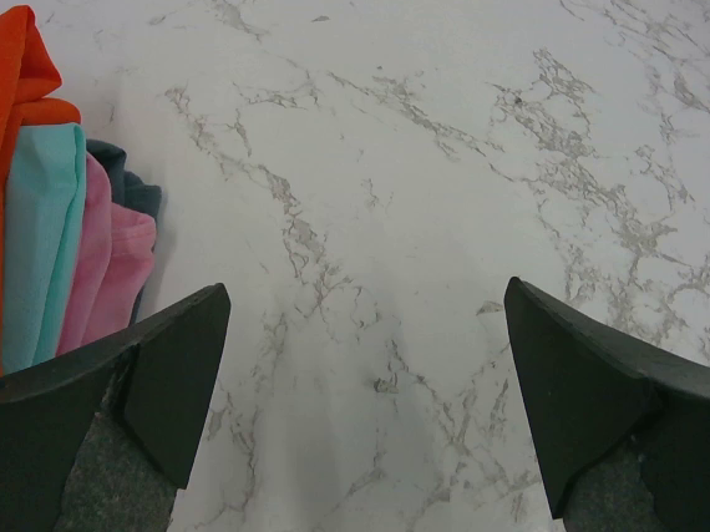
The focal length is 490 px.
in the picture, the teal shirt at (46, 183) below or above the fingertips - above
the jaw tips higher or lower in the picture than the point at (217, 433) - higher
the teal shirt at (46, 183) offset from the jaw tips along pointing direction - 1.8 inches
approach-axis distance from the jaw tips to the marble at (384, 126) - 5.9 inches
